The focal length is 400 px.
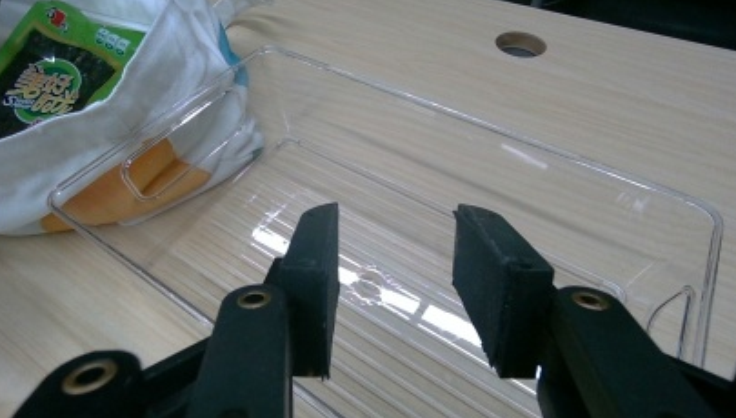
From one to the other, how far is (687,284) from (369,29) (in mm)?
352

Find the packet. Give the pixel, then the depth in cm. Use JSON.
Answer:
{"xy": [42, 75], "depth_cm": 27.1}

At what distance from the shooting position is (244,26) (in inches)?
16.82

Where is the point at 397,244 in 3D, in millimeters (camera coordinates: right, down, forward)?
(18, 23, 252)

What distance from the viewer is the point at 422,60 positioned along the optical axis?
1.250 feet

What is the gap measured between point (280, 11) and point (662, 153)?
399mm

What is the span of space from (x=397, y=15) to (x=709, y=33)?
29.45 inches

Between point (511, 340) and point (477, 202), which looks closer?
point (511, 340)

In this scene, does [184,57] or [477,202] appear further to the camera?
[477,202]

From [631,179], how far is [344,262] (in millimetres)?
214

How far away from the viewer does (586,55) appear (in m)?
0.383

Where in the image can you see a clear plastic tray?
(567, 166)

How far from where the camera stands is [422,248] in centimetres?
25.0

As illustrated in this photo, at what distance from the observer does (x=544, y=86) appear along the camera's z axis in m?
0.354

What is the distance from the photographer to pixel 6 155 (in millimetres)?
181

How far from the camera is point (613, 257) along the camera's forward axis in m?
0.244

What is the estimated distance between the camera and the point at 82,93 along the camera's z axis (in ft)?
0.869

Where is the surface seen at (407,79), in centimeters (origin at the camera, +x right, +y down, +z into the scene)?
(3.7, -11.9, 36.3)

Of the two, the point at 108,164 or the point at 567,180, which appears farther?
the point at 567,180
